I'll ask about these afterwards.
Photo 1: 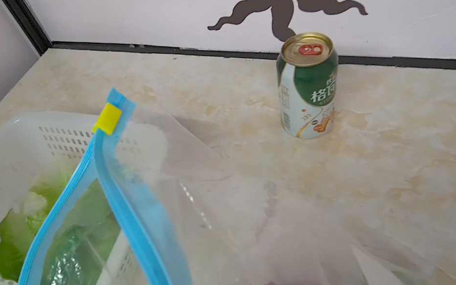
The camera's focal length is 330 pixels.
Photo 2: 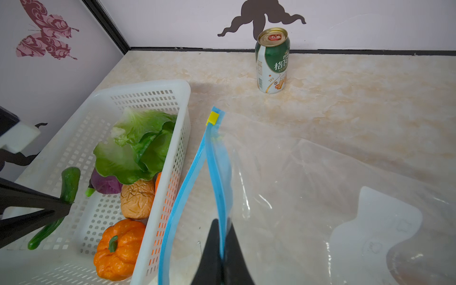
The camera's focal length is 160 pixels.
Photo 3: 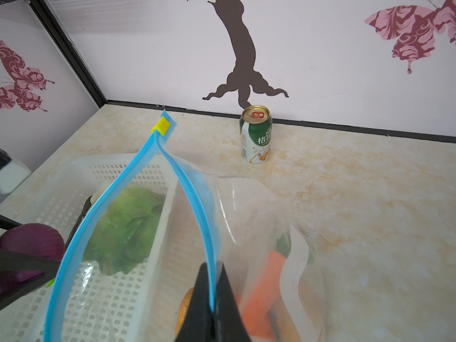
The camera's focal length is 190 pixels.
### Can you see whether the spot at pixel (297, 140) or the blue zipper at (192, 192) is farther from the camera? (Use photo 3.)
I think the spot at pixel (297, 140).

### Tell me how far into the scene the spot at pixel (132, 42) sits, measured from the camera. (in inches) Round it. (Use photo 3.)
21 inches from the camera.

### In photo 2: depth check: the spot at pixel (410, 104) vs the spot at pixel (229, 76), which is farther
That would be the spot at pixel (229, 76).

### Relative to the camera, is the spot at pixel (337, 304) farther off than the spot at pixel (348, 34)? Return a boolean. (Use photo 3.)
False

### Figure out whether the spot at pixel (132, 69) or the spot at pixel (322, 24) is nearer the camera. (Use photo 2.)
The spot at pixel (322, 24) is closer.

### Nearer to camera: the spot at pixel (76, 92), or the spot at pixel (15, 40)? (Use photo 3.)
That would be the spot at pixel (15, 40).

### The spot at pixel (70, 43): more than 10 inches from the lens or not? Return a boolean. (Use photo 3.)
True

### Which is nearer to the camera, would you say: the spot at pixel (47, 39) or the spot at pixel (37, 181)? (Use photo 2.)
I'd say the spot at pixel (37, 181).

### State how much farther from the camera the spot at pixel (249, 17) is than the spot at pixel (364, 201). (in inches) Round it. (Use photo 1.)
It's 7 inches deeper.

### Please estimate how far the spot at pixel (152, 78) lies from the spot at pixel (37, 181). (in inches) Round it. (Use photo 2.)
About 14 inches apart.

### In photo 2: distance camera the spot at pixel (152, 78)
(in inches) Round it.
Looks like 21 inches.

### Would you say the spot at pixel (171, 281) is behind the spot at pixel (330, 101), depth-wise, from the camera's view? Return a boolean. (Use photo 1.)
False

